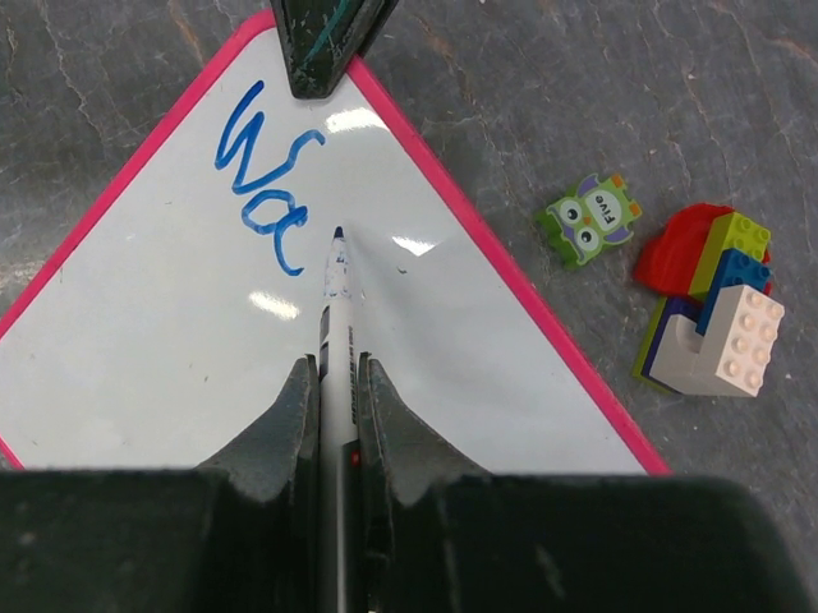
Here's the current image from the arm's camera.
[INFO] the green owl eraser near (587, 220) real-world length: 3 in
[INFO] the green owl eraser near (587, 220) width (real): 2 in
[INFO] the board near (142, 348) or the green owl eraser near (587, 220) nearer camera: The board
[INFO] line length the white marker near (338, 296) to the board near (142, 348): 5 in
